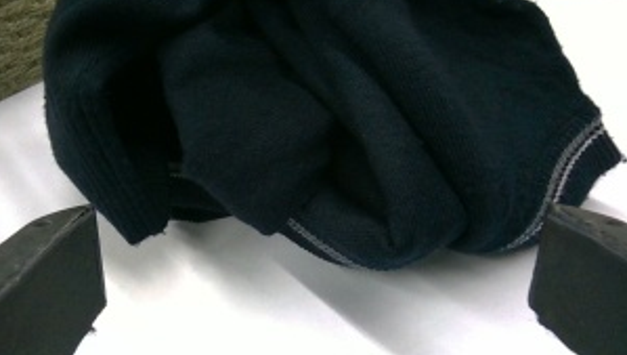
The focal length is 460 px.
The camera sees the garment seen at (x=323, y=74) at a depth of eighteen centimetres.
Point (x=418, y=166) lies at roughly sixteen centimetres from the camera.
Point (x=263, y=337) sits eighteen centimetres from the camera.
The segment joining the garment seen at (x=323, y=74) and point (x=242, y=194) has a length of six centimetres.
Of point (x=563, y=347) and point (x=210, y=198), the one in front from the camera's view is point (x=563, y=347).
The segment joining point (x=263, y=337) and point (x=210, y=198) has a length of seven centimetres.
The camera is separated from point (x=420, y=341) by seventeen centimetres.
